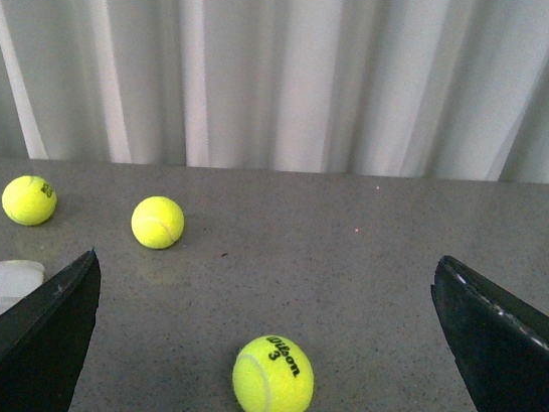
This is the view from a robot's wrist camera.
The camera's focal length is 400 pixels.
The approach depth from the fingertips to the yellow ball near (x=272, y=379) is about 0.116 meters.
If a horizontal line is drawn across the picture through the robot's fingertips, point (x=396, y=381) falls below it.
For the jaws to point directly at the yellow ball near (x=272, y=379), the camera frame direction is down.
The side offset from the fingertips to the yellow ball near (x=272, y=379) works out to 0.028 meters to the right.
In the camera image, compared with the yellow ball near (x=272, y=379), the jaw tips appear higher.
